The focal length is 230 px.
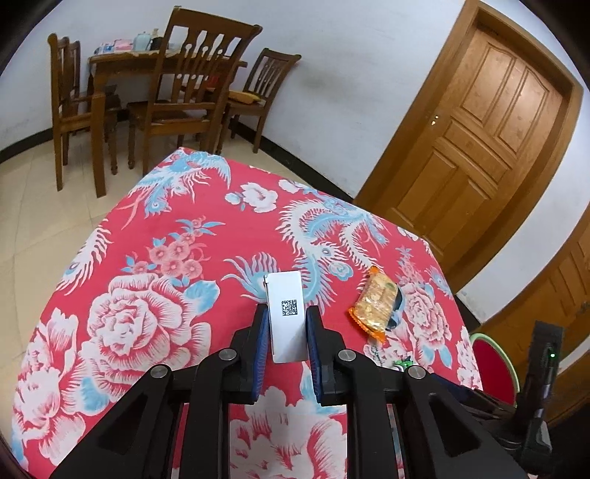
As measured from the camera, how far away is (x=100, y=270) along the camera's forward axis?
0.156 meters

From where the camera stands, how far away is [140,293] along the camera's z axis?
163mm

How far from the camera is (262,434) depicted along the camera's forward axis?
4.97 inches

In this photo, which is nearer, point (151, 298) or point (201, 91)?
point (151, 298)

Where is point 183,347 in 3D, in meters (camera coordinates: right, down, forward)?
(-0.082, 0.073, 0.151)

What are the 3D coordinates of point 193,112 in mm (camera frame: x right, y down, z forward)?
(-483, -701, 906)

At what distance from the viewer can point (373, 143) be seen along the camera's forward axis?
4.236 ft

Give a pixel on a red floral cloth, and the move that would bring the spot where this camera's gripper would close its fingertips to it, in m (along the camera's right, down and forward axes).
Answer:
[155, 258], offset (-0.129, -0.029, 0.062)

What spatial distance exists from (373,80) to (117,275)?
1.623 meters

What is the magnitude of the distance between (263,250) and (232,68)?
983 mm

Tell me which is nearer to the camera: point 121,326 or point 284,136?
point 121,326

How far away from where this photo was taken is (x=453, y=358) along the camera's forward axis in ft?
0.809

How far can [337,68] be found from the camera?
1.182 m

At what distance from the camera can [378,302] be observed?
238 millimetres

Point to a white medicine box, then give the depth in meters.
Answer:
[286, 315], 0.115 meters

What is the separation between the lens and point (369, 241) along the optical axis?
0.363 meters

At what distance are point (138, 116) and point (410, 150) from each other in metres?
1.631

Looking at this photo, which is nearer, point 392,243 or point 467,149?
point 392,243

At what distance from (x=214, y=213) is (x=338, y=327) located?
0.195 meters
